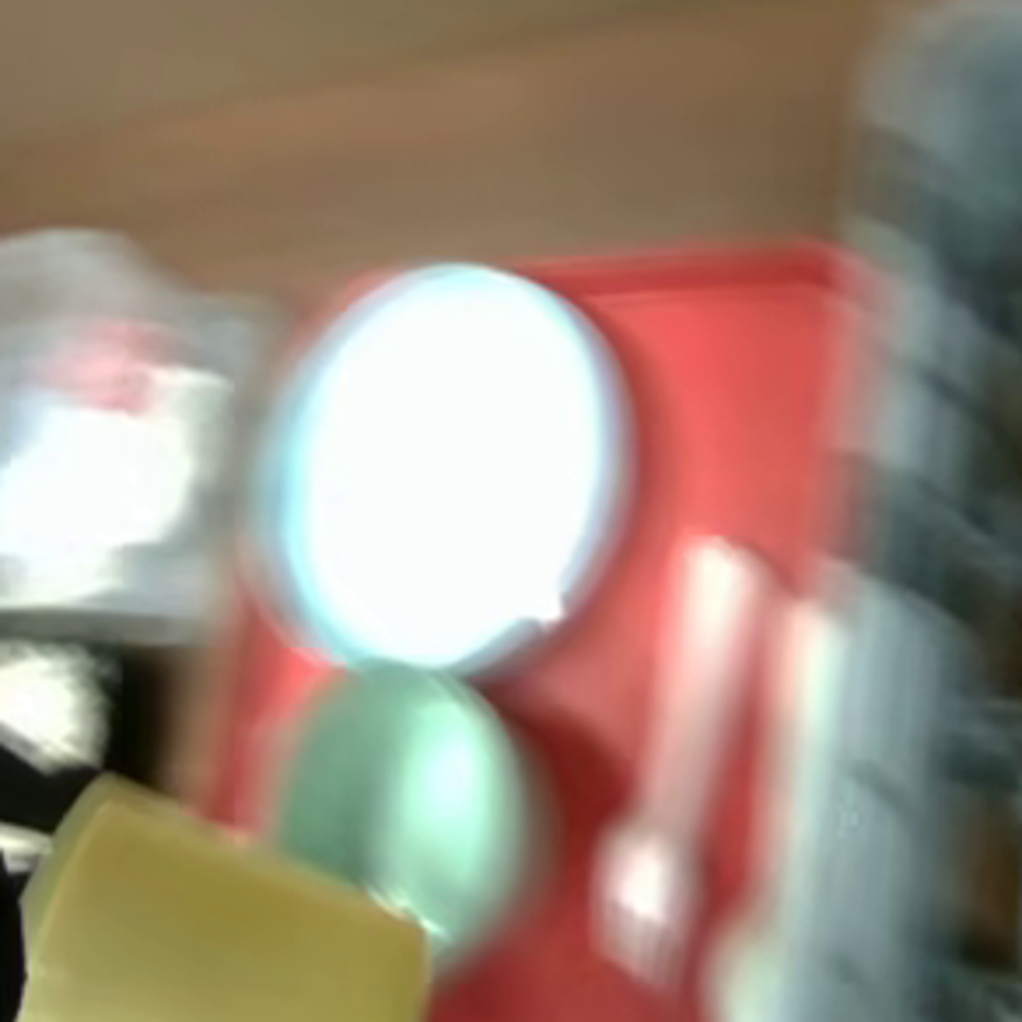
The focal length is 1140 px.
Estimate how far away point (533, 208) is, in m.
0.524
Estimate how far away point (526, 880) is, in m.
0.429
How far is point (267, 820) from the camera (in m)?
0.450
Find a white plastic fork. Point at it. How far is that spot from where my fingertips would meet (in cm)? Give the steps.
Where the fingertips would meet: pixel (557, 907), depth ≈ 9.5 cm
White plastic fork: pixel (652, 841), depth ≈ 40.7 cm
Ahead = object depth − fingertip depth = 40.7 − 9.5 = 31.2 cm
Right of the fingertips ≈ 3.4 cm
Down from the fingertips ≈ 9.1 cm
Distance = √(ahead² + right² + down²) = √(31.2² + 3.4² + 9.1²) = 32.7 cm
